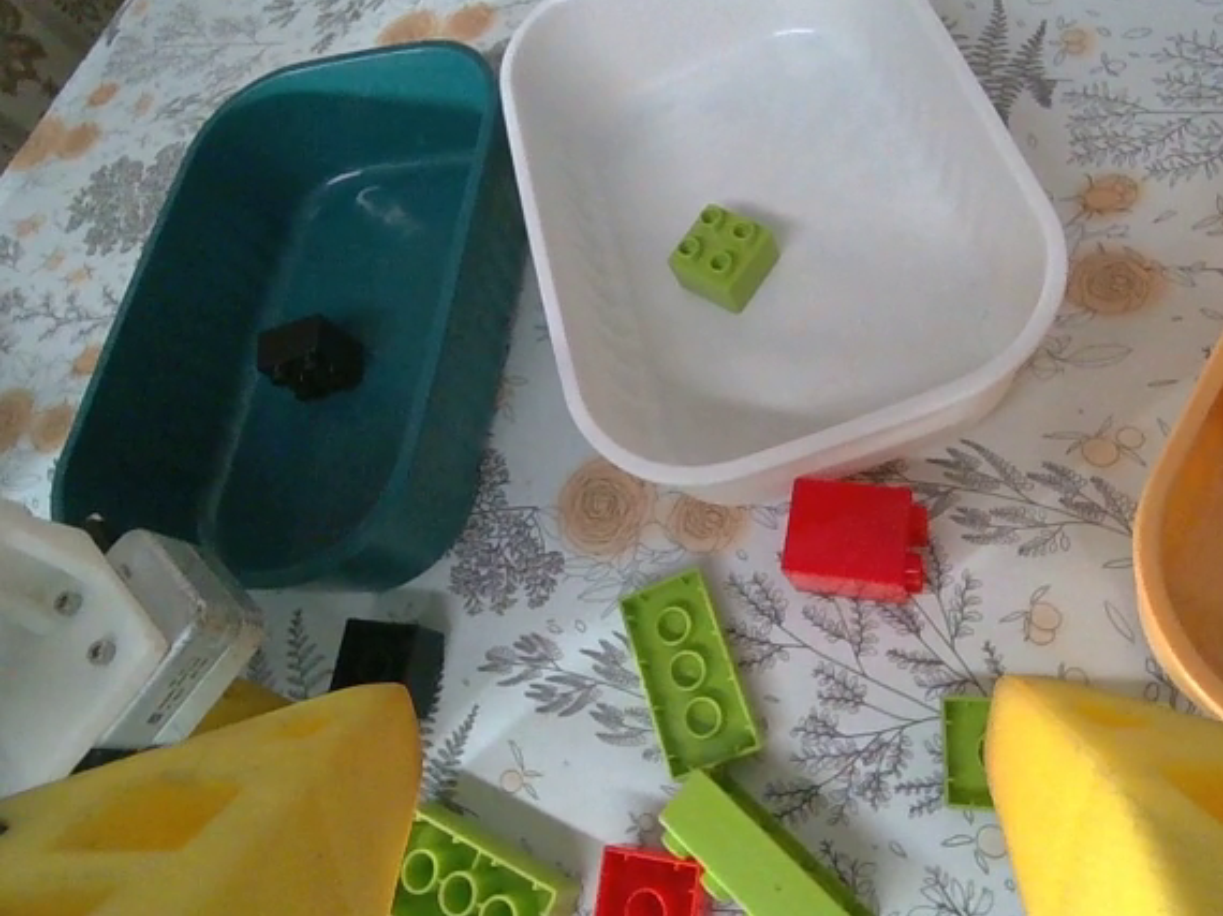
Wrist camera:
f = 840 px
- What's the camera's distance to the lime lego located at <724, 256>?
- 32.8 cm
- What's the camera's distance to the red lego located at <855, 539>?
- 26.4 cm
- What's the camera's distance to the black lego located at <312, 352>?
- 35.7 cm
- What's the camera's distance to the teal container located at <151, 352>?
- 36.1 cm
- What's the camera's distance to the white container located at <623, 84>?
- 39.6 cm
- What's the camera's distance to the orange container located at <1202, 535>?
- 26.0 cm
